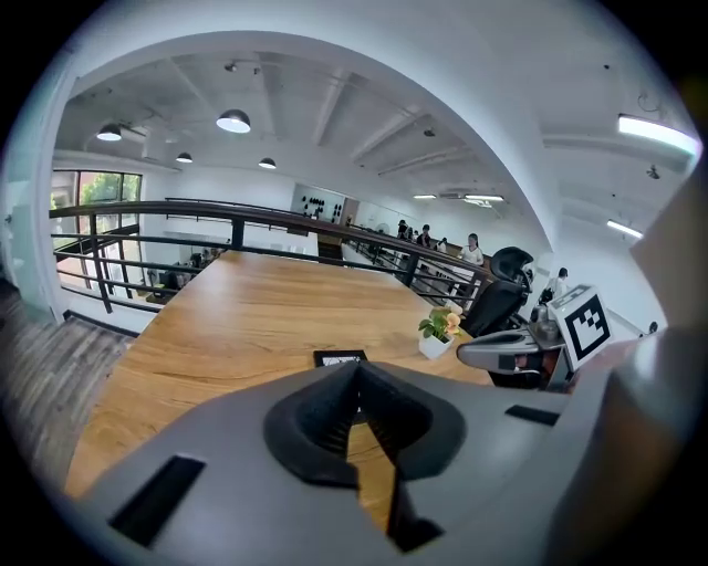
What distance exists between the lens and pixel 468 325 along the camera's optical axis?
687 mm

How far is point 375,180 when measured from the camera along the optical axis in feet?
17.956

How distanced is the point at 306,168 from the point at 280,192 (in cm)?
118.4

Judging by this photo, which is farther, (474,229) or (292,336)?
(474,229)

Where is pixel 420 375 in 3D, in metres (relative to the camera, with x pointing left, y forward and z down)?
(-0.036, 0.081, 0.052)

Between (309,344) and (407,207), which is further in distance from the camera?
(407,207)

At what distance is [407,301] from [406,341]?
1.075 feet

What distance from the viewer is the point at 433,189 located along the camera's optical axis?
5166 mm

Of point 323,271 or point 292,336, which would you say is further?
point 323,271

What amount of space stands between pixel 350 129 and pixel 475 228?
179.62 inches

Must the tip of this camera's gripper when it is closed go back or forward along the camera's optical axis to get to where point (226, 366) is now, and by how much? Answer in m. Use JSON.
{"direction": "forward", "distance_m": 0.119}

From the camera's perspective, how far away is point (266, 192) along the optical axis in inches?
187.21

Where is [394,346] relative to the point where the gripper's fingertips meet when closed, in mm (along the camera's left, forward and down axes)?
(-98, 310, 122)

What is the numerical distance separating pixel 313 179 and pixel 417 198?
3708 millimetres

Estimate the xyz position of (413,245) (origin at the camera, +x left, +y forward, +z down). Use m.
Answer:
(-0.456, 1.245, -0.272)

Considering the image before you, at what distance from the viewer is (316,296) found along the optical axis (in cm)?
56.1

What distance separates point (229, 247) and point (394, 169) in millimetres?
5571

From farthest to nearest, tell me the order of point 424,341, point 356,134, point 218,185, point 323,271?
point 218,185 > point 356,134 > point 323,271 > point 424,341

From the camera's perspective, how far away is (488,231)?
4077mm

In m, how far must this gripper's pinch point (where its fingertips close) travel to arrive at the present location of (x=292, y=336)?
0.296

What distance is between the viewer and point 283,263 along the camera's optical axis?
77.5 cm

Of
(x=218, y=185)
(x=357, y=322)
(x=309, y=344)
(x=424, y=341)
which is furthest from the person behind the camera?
(x=218, y=185)

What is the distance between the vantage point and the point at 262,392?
2.45 inches

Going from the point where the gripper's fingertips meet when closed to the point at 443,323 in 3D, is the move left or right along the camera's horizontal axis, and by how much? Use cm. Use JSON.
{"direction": "right", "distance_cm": 20.6}

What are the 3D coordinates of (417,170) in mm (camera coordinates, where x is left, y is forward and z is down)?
(-1961, 4467, -3438)

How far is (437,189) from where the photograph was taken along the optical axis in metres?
5.048

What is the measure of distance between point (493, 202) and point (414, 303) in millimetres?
5417
